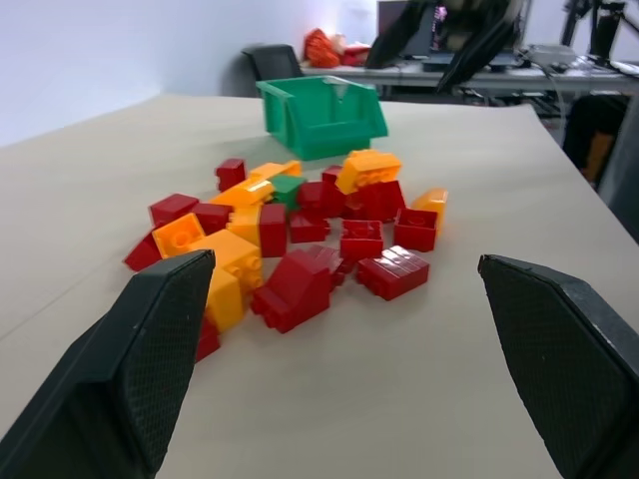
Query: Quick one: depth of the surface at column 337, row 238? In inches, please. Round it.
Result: 12in
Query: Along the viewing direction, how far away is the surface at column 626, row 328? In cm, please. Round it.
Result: 6cm
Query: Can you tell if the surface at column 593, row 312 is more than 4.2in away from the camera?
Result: No
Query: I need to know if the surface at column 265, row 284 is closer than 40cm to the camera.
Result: Yes
